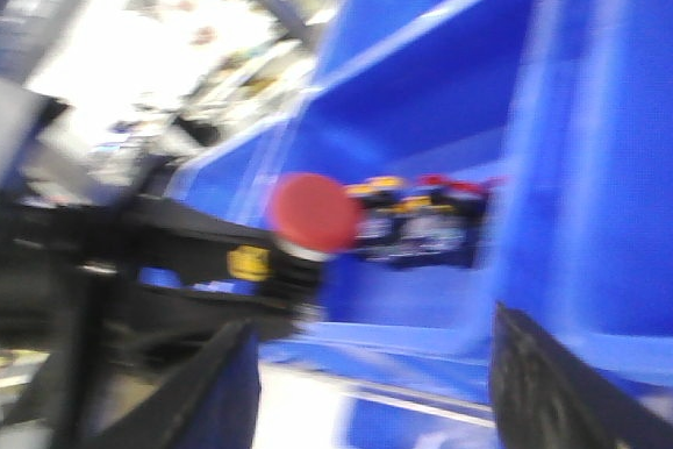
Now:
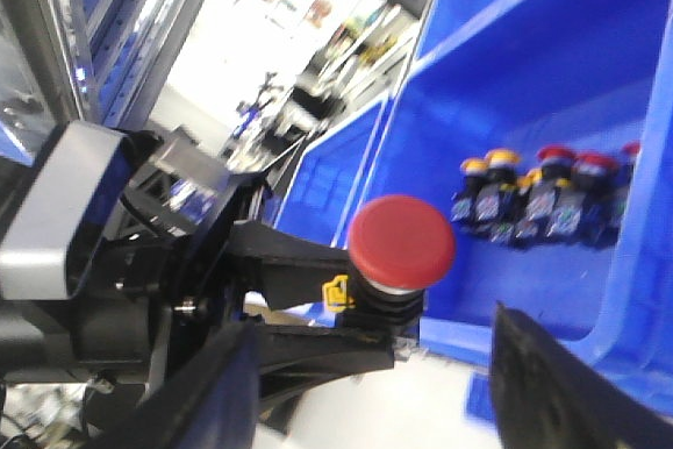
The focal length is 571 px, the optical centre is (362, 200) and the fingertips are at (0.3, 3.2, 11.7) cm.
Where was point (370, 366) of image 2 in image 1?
[275, 333]
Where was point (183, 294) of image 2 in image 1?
[86, 256]
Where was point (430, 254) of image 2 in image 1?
[338, 224]
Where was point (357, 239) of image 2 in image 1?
[277, 205]
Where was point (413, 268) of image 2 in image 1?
[323, 234]
